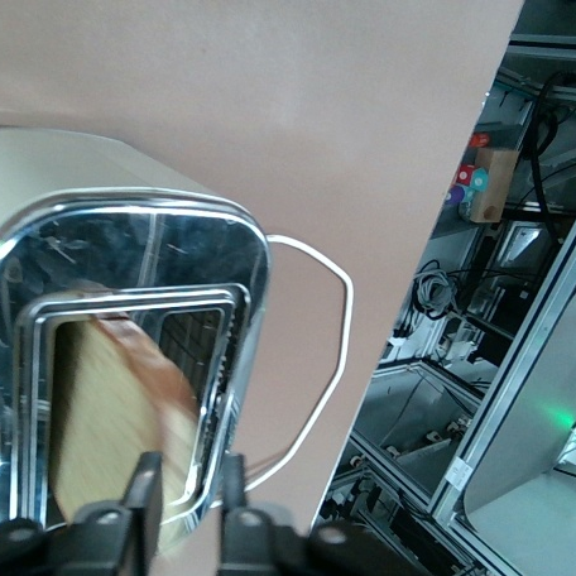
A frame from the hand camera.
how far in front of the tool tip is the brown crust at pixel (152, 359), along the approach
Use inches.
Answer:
around 1.9 inches
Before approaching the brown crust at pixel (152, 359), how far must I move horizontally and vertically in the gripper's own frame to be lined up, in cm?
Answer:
left 2.1 centimeters / up 3.1 centimeters
